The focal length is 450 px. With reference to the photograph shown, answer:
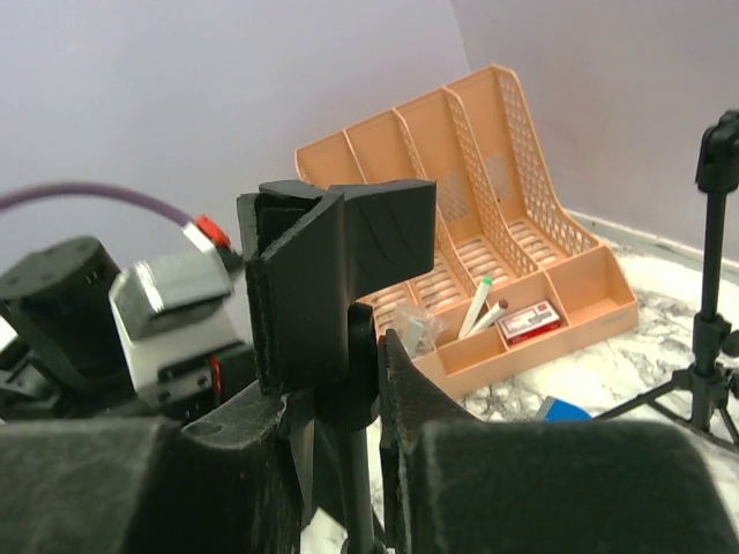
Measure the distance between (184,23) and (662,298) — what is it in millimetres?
725

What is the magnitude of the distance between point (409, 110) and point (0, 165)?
561 millimetres

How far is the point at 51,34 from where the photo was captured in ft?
1.829

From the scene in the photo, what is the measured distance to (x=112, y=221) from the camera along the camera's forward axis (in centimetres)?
65.3

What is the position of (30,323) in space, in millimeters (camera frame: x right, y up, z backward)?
(-181, -23, -236)

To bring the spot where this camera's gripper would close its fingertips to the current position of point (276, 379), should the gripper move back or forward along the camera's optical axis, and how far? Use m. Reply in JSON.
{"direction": "back", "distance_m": 0.058}

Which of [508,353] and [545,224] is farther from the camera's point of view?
[545,224]

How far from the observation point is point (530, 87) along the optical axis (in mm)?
714

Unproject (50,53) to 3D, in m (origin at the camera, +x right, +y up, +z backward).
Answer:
(-0.407, 0.286, -0.564)

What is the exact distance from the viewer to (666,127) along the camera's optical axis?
55.5cm

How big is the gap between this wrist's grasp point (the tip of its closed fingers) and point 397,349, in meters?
0.030

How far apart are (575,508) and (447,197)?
2.488 ft

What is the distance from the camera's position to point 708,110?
0.501m

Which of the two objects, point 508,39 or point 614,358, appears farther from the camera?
point 508,39

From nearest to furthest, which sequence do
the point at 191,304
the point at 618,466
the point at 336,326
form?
the point at 618,466 → the point at 336,326 → the point at 191,304

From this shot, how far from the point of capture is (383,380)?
0.326 ft

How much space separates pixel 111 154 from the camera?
62.6 cm

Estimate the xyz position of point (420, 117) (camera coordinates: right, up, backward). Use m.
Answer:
(0.073, 0.248, -0.687)

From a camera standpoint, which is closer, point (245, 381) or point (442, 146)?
point (245, 381)

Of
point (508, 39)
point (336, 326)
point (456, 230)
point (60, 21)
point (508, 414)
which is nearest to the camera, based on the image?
point (336, 326)

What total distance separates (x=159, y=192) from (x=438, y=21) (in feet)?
1.734

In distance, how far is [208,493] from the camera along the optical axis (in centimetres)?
4.4

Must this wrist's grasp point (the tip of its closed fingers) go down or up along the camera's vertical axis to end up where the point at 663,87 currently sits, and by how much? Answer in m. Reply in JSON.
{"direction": "up", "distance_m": 0.248}

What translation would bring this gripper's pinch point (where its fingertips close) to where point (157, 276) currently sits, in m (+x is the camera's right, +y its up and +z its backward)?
(-0.085, 0.021, -0.041)

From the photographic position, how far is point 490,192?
0.657m

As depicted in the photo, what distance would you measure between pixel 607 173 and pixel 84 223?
771 mm

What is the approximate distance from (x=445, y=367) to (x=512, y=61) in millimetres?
500
